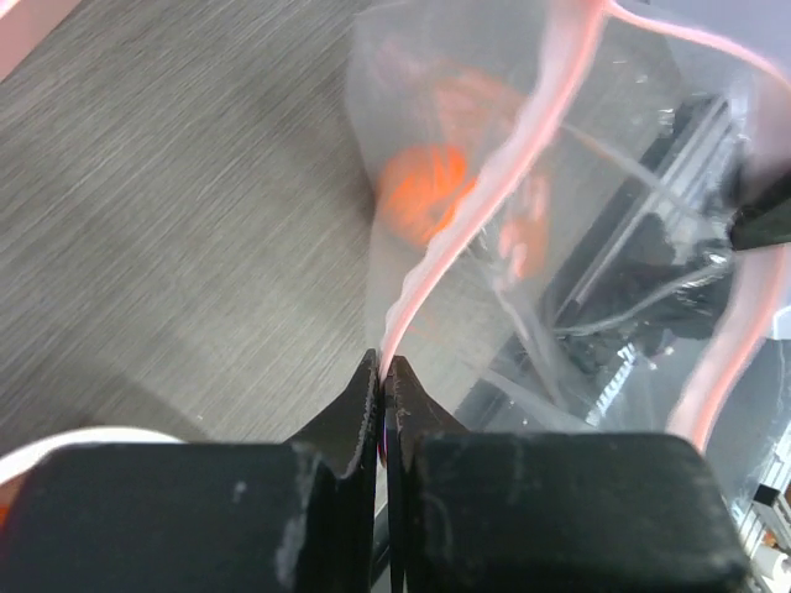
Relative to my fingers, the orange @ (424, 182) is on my right.
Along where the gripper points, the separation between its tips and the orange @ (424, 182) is 23.2 centimetres.
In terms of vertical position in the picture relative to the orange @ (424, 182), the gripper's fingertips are further down.
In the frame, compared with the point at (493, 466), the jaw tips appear higher.
